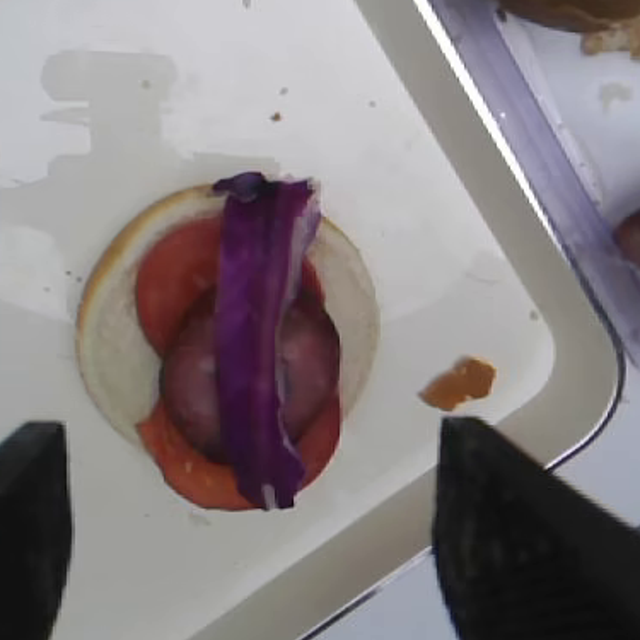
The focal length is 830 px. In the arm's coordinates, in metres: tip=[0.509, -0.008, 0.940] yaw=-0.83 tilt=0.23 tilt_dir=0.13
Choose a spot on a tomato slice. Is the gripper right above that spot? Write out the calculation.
Tomato slice: at (176, 273)
Spot straight below the gripper: (194, 313)
Offset right in the image: about -0.004 m
Offset up in the image: about 0.009 m
Image right, in the arm's axes = (cos(yaw), sin(yaw)) = (cos(-0.83), sin(-0.83)) = (0.675, -0.738)
Image up, in the arm's axes = (-sin(yaw), cos(yaw)) = (0.738, 0.675)
Move = offset right * image right + offset up * image up = -0.004 * (0.675, -0.738) + 0.009 * (0.738, 0.675) = (0.004, 0.009) m
Target = tip + move = (0.509, -0.008) + (0.004, 0.009) = (0.513, 0.001) m
Distance to move = sqrt(0.004^2 + 0.009^2) = 0.010 m
Lined up (within 0.02 m)? 0.010 < 0.02, so yes
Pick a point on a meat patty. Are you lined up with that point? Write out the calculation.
Meat patty: at (309, 350)
Spot straight below the gripper: (194, 313)
Offset right in the image: about 0.031 m
Offset up in the image: about -0.011 m
Image right, in the arm's axes = (cos(yaw), sin(yaw)) = (cos(-0.83), sin(-0.83)) = (0.675, -0.738)
Image up, in the arm's axes = (-sin(yaw), cos(yaw)) = (0.738, 0.675)
Move = offset right * image right + offset up * image up = 0.031 * (0.675, -0.738) + (-0.011) * (0.738, 0.675) = (0.013, -0.030) m
Target = tip + move = (0.509, -0.008) + (0.013, -0.030) = (0.522, -0.038) m
Distance to move = sqrt(0.013^2 + (-0.030)^2) = 0.033 m
Lined up (within 0.02 m)? 0.033 >= 0.02, so no
